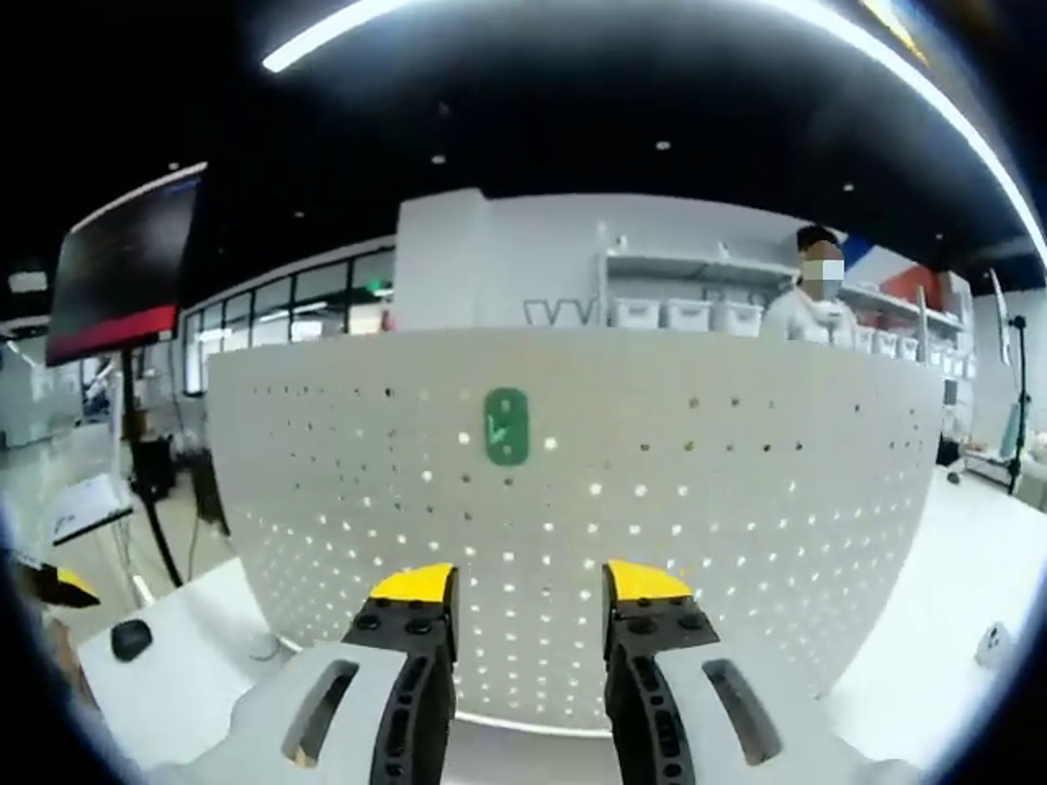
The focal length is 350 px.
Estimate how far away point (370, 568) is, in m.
0.229
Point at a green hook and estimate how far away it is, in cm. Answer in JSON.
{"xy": [504, 426], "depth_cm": 19.5}
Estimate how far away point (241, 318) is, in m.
3.811
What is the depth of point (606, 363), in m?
0.181
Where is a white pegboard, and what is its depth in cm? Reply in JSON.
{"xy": [573, 524], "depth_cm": 19.5}
